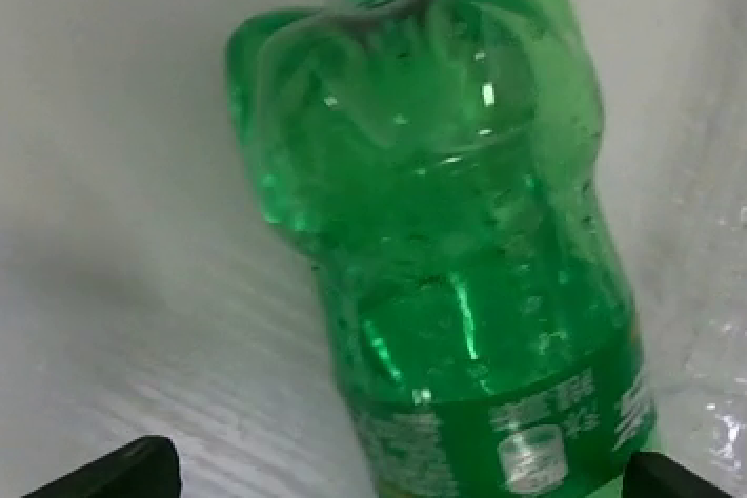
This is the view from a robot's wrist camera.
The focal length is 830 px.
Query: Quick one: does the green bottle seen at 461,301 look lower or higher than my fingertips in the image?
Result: higher
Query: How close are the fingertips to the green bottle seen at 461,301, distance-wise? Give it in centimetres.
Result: 3.5
